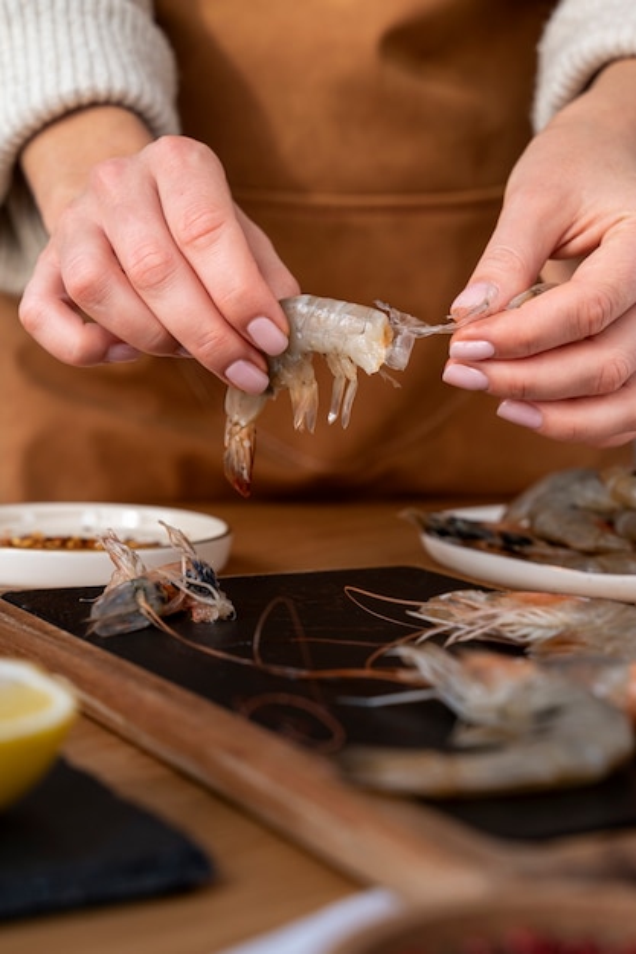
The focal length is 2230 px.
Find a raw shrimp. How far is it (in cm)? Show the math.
Pixel: (343, 361)
Opposite edges: (224, 456), (395, 310)
Apparent size = sqrt((395 - 224)**2 + (456 - 310)**2) = 225 px
Physical size ~ 7.7 cm
Depth = focal length * physical size / apparent size = 2230 * 7.7 / 225 = 76.3 cm
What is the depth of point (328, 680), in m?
0.62
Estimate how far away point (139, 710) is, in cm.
60.2
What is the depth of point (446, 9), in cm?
96.1
